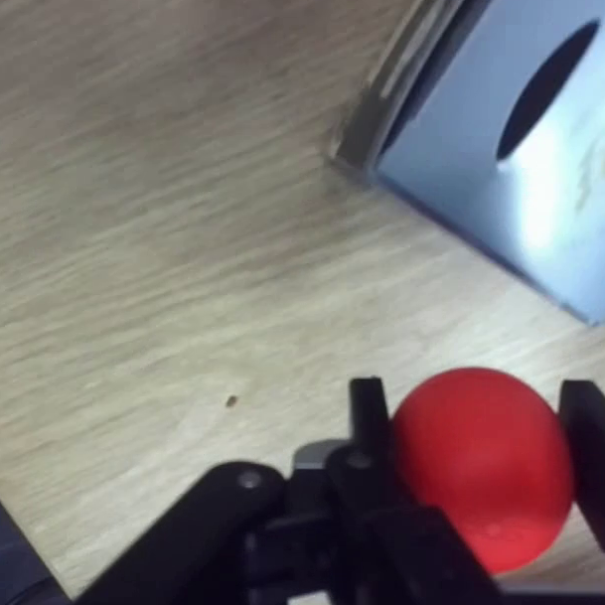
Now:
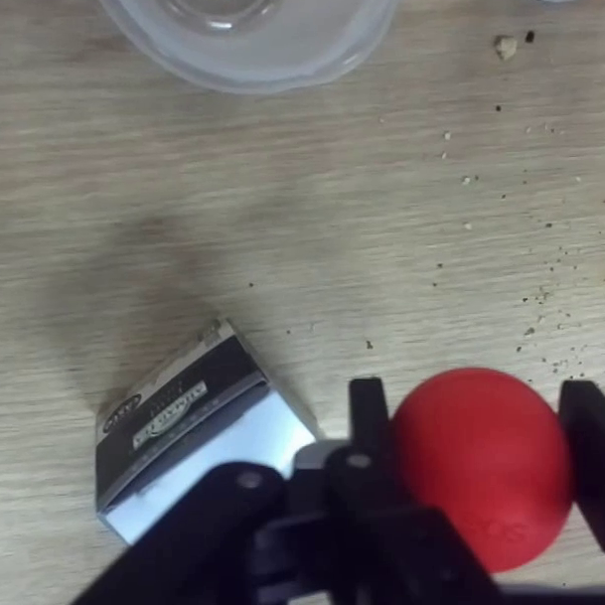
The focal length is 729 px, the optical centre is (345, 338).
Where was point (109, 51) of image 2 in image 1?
out of view
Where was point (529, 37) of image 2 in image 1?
out of view
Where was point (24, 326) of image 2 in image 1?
[218, 56]
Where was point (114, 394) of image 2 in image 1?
[346, 120]
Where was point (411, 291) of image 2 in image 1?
out of view
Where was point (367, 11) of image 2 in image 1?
out of view
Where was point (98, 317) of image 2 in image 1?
[299, 20]
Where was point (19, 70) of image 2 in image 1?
out of view
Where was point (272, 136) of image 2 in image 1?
out of view
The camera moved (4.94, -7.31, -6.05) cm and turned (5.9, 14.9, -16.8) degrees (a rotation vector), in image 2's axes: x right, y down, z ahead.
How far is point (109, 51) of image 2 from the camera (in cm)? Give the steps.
Match in image 1: out of view, so can't triangulate
Depth ≈ 25.5 cm
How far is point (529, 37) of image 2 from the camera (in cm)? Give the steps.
Match in image 1: out of view, so can't triangulate
Depth ≈ 30.4 cm
